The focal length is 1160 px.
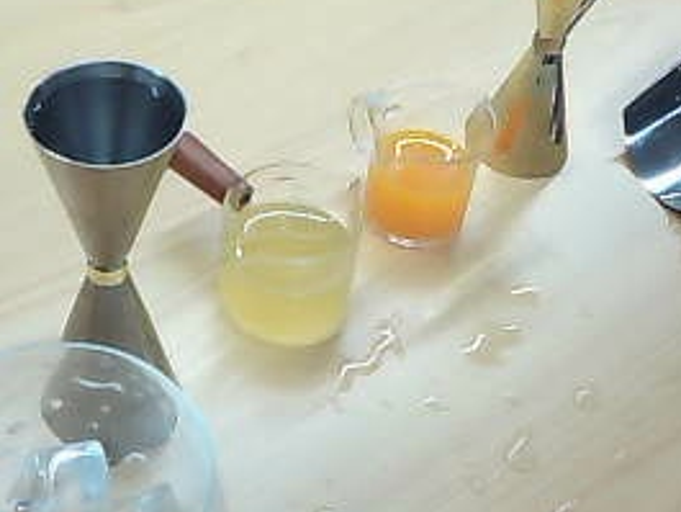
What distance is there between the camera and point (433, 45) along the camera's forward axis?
67.8 cm

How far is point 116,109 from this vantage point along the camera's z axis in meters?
0.38

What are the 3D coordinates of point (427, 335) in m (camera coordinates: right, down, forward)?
(0.039, 0.035, 0.531)

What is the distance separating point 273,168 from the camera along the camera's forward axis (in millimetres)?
525

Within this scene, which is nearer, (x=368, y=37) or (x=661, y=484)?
(x=661, y=484)

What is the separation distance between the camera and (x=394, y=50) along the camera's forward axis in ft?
2.20

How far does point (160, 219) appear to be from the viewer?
56.0cm

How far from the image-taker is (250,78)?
636 mm

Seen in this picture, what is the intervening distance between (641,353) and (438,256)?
0.329 feet

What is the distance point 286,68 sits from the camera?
64.7 centimetres

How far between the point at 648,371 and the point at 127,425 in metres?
0.34

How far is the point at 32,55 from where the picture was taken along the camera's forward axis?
2.060 ft

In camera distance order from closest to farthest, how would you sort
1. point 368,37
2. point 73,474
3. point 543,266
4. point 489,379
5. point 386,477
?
point 73,474
point 386,477
point 489,379
point 543,266
point 368,37

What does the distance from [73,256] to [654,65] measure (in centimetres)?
36.1

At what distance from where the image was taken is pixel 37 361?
250mm

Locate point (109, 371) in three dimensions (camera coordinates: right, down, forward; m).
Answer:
(-0.049, 0.025, 0.250)

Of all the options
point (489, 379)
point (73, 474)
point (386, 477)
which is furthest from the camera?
point (489, 379)

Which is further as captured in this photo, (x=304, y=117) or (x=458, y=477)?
(x=304, y=117)

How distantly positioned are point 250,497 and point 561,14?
0.860 feet

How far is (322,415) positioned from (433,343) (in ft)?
0.21

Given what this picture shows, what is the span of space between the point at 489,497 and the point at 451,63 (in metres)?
0.28

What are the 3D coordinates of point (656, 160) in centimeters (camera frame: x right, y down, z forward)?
(16.6, -5.1, 62.4)

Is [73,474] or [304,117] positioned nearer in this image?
[73,474]
